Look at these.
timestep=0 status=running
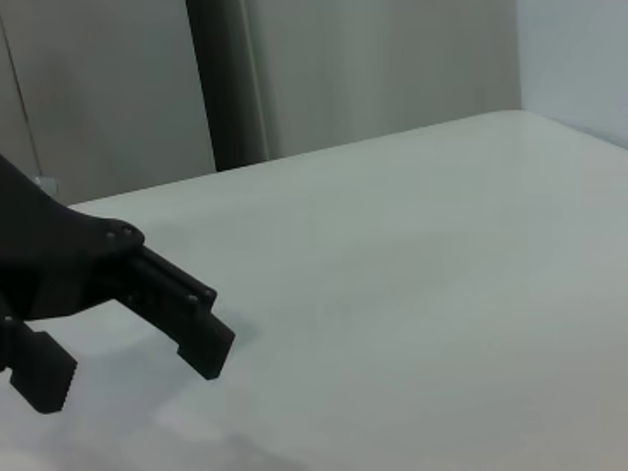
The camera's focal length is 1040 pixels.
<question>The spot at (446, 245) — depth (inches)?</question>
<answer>24.5</answer>
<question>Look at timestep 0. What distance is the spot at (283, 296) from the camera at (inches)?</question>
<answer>22.9</answer>
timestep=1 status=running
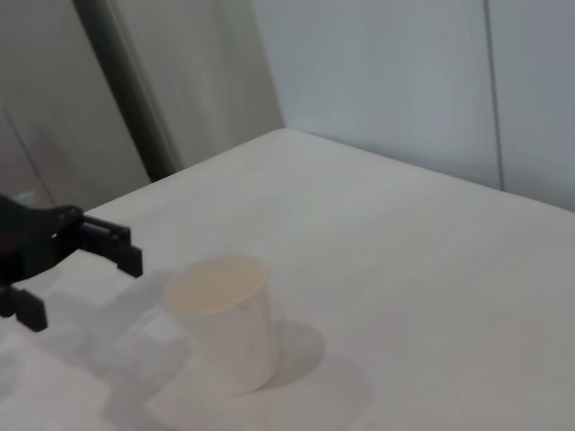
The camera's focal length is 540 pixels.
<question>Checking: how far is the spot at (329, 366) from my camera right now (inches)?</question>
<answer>15.3</answer>
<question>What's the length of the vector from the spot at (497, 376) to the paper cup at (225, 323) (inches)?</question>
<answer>6.9</answer>
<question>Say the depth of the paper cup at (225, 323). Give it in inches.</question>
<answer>13.5</answer>
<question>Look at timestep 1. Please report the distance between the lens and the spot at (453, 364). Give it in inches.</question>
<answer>14.3</answer>
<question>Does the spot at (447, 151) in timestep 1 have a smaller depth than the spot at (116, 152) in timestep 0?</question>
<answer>yes</answer>
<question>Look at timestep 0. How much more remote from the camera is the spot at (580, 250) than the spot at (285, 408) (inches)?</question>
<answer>4.8</answer>
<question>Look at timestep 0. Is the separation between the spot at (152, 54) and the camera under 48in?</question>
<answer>no</answer>
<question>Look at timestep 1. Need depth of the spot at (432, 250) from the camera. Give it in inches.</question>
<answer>19.0</answer>
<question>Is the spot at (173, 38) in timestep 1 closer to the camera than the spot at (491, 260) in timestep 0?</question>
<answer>no</answer>
